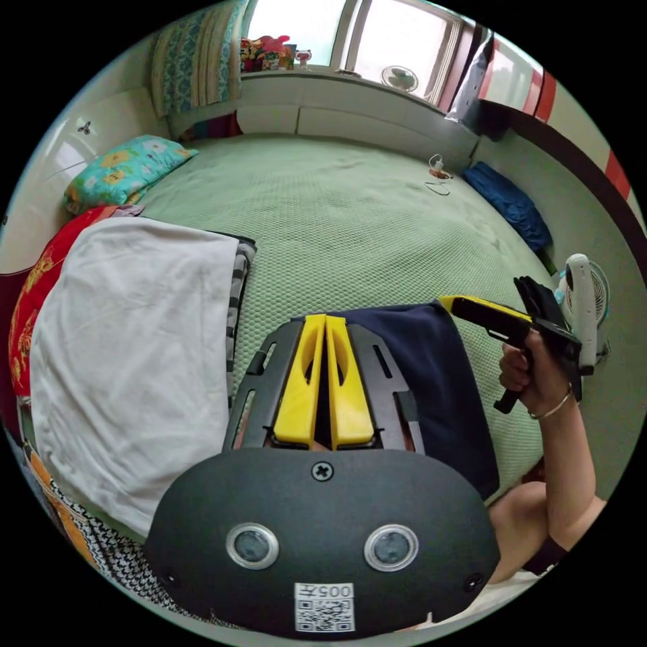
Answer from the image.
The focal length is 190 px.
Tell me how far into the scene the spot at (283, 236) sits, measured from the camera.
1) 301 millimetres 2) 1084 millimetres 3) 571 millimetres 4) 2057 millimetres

1

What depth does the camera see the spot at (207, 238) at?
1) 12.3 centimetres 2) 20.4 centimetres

2

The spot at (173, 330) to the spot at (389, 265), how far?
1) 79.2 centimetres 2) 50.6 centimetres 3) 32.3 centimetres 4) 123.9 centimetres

3

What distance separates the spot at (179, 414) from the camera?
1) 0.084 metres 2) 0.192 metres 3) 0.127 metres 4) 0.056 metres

3

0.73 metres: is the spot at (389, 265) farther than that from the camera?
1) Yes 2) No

2

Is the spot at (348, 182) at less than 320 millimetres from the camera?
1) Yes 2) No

2

